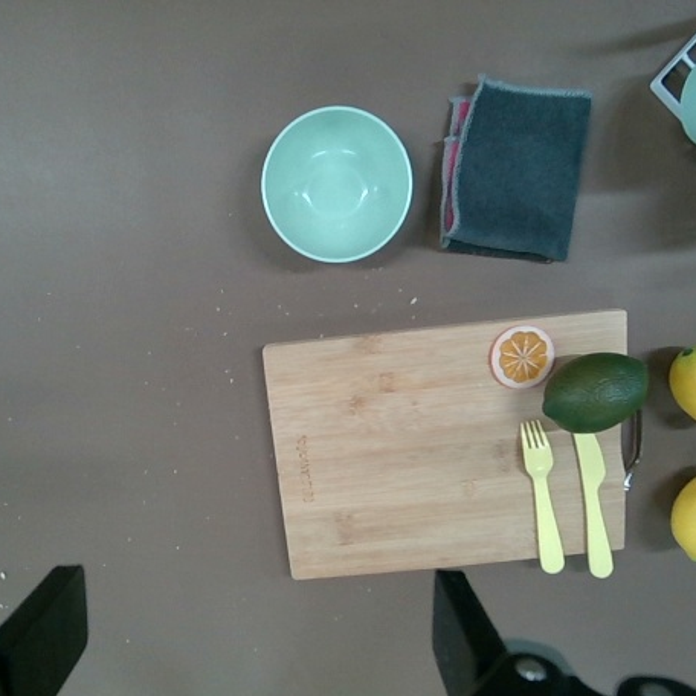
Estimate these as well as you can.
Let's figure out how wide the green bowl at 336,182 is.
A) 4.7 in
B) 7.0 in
A)

